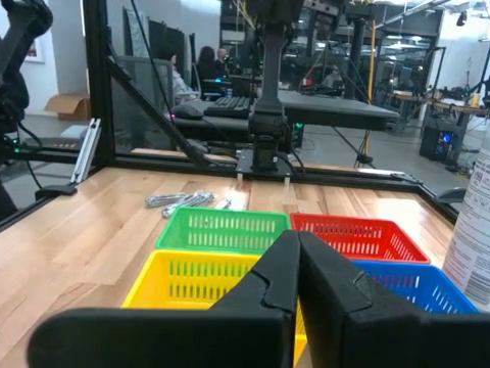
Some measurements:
- For someone facing the lens head-on, which arm, left or right, could reach the red tray at column 368, row 239 without crossing their body?
= left
- If I push the red tray at column 368, row 239 from its left side, will it move toward the centre or away from the centre of the photo?
= away from the centre
